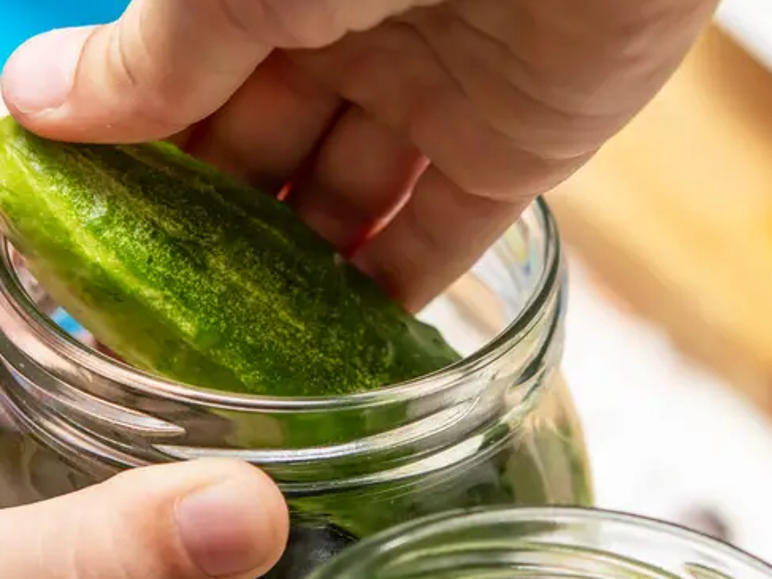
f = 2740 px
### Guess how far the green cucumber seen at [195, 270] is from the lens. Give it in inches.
Around 17.2 in.

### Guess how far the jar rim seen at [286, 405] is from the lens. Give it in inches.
Around 16.3 in.

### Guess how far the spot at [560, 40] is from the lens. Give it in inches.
Around 17.5 in.

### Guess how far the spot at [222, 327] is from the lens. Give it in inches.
Around 17.2 in.

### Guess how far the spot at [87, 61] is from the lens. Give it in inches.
Around 17.4 in.

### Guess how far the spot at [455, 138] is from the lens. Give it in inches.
Around 19.0 in.

